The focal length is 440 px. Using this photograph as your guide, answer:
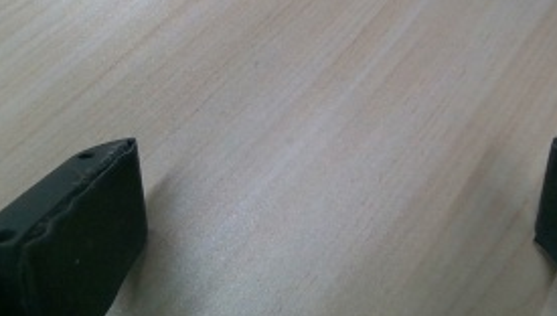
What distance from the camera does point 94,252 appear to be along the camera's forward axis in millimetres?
75

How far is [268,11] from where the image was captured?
139 mm

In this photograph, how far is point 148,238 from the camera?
0.365 ft

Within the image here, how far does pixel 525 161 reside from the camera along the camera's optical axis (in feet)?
0.368

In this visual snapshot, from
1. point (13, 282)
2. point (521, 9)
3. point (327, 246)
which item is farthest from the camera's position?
point (521, 9)

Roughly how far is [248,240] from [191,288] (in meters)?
0.017

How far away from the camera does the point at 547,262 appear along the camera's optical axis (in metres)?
0.104

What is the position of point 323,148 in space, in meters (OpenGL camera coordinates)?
(0.012, 0.003, -0.118)

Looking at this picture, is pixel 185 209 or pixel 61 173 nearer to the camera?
pixel 61 173

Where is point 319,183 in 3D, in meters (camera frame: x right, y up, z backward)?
(0.011, -0.006, -0.115)

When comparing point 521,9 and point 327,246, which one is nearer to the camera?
point 327,246

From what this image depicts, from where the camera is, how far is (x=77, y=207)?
2.79 inches

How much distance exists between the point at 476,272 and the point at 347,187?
0.037m

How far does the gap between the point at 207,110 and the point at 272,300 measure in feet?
0.179

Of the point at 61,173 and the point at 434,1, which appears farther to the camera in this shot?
the point at 434,1

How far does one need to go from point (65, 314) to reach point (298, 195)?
0.198 feet

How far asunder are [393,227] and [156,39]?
90 mm

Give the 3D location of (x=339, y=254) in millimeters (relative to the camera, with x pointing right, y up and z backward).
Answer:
(15, -23, -106)

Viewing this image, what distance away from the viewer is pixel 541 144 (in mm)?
115

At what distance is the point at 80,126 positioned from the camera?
0.126 m

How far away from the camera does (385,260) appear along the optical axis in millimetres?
105

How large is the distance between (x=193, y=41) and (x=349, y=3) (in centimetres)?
5.1

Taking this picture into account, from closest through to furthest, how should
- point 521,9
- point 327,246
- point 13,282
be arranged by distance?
point 13,282 → point 327,246 → point 521,9
